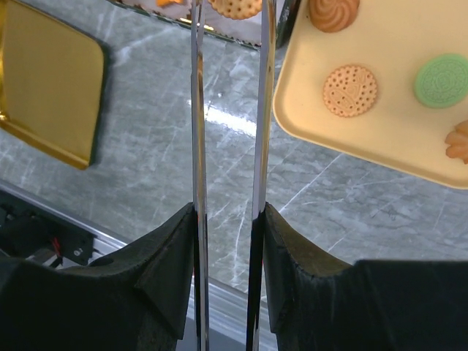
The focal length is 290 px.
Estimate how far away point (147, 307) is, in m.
0.07
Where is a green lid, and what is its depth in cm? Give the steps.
Pixel: (441, 84)
Edges: (441, 55), (441, 107)
Apparent size = 107 - 55 = 52 px
Physical size: about 4.4 cm
Depth = focal length * physical size / apparent size = 290 * 4.4 / 52 = 24.5 cm
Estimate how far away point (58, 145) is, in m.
0.40
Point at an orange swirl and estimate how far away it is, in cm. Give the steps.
Pixel: (330, 14)
Edges: (311, 16), (356, 16)
Apparent size = 356 - 311 = 45 px
Physical size: about 3.8 cm
Depth = focal length * physical size / apparent size = 290 * 3.8 / 45 = 24.5 cm
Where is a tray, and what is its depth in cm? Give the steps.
Pixel: (53, 65)
Edges: (52, 17), (52, 155)
Apparent size = 155 - 17 = 138 px
Physical size: about 17.8 cm
Depth = focal length * physical size / apparent size = 290 * 17.8 / 138 = 37.4 cm
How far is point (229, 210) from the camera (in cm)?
36.6
